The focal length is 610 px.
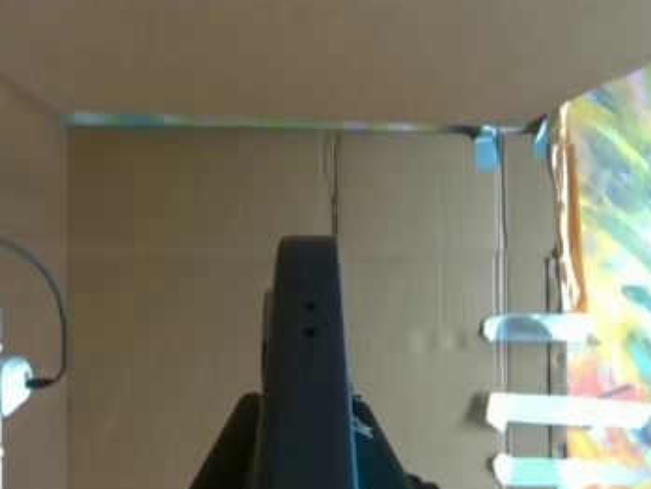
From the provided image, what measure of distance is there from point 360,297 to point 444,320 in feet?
0.51

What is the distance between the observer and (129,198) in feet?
3.25

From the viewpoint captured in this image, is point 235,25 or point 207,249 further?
point 207,249

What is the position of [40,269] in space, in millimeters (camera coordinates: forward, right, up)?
(831, -395, -34)

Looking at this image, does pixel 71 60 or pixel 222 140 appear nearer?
pixel 71 60

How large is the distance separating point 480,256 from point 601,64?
17.09 inches

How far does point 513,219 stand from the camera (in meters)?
1.08

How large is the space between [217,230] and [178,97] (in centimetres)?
25.2

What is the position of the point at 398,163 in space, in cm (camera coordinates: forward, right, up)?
(105.1, 12.6, 14.2)

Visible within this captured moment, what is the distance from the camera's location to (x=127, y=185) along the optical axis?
99.1 centimetres

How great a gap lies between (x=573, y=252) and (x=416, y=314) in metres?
0.31

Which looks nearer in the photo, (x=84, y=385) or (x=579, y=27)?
(x=579, y=27)

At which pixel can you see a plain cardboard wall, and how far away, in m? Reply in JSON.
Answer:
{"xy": [278, 8], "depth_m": 0.524}

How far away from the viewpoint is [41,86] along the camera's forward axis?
749mm

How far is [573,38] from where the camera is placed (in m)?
0.62

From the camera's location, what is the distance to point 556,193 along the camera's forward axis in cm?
109.3

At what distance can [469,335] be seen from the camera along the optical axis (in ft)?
3.53

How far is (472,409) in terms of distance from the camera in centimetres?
108.1
